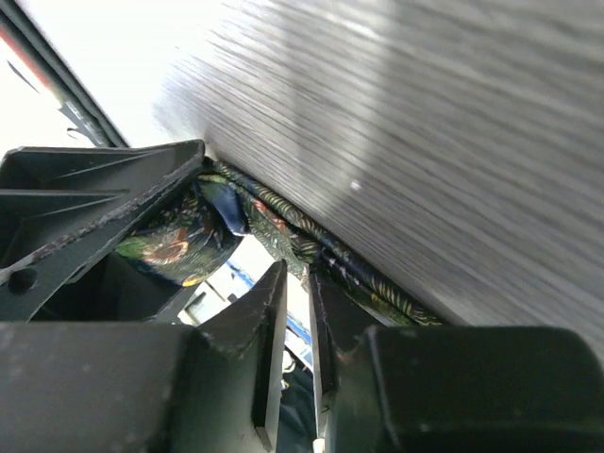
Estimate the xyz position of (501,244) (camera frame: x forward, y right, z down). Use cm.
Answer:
(6.7, 3.6, 0.3)

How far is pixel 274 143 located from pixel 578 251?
79 millimetres

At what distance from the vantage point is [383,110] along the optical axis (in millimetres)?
65

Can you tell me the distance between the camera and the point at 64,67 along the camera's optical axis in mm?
302

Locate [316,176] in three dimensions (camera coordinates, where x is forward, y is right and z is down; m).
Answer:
(0.104, 0.004, -0.014)

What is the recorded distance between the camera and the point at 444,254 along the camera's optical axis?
0.084 meters

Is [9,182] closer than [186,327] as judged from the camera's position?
No

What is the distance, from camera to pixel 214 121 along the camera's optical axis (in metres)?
0.134

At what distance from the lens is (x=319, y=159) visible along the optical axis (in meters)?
0.096

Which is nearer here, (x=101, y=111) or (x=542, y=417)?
(x=542, y=417)

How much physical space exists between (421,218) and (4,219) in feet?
0.510

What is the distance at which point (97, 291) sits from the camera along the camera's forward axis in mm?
187

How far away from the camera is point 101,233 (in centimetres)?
13.5

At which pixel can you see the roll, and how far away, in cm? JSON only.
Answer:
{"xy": [175, 242], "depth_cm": 15.3}

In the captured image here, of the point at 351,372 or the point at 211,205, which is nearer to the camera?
the point at 351,372

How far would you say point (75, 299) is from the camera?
17.3 cm

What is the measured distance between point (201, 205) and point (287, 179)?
5.2 cm

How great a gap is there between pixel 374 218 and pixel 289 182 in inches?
1.46
